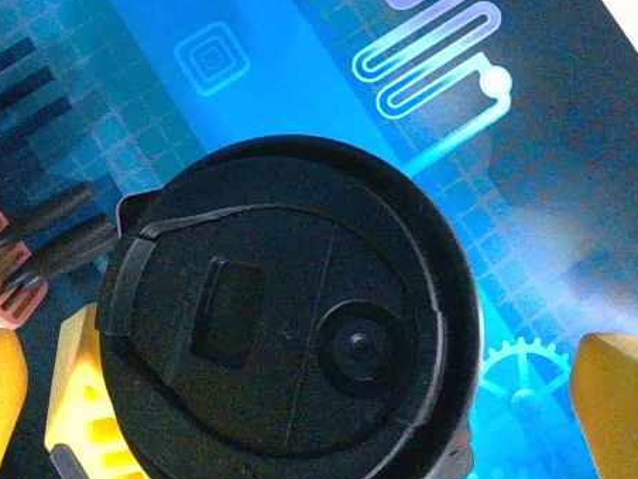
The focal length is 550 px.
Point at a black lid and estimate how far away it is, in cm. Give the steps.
Position in the image: (288, 322)
Endpoints: (98, 317), (479, 317)
Apparent span = 479 - 98 = 381 px
Actual span ≈ 8.1 cm
Depth = focal length * actual span / apparent span = 550 * 8.1 / 381 = 11.7 cm
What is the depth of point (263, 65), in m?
0.67
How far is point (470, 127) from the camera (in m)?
0.67
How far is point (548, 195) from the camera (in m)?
0.66
